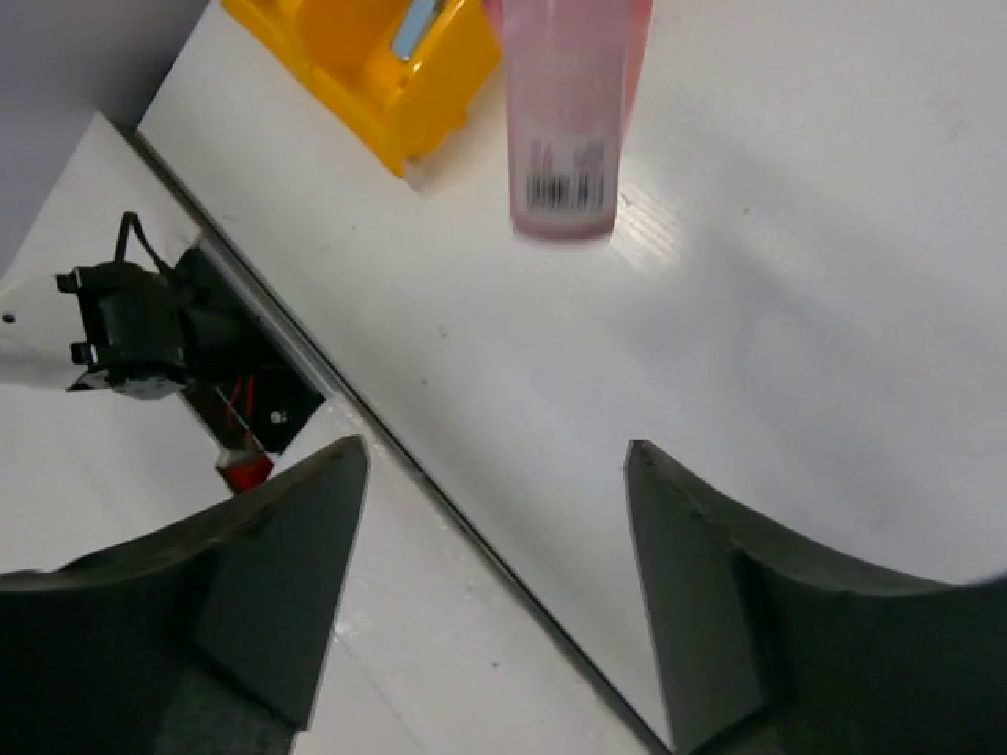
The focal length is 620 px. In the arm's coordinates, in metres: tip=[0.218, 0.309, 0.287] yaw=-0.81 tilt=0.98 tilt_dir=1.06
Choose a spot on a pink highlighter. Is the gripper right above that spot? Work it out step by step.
Pink highlighter: at (571, 51)
Where the gripper would land: (678, 420)
Offset right in the picture ≈ 0.037 m (measured in the arm's xy plane; from this camera angle, the point appears left of the landing spot)
Offset up in the picture ≈ 0.065 m
Picture right, in the arm's axes = (cos(yaw), sin(yaw)) = (cos(-0.81), sin(-0.81)) = (0.689, -0.724)
Picture up, in the arm's axes = (-sin(yaw), cos(yaw)) = (0.724, 0.689)
Move = offset right × picture right + offset up × picture up = 0.037 × (0.689, -0.724) + 0.065 × (0.724, 0.689) = (0.073, 0.018) m
New position = tip + move = (0.218, 0.309) + (0.073, 0.018) = (0.291, 0.327) m
Distance to move = √(0.073² + 0.018²) = 0.075 m
Lined up (within 0.02 m)? 0.075 ≥ 0.02, so no
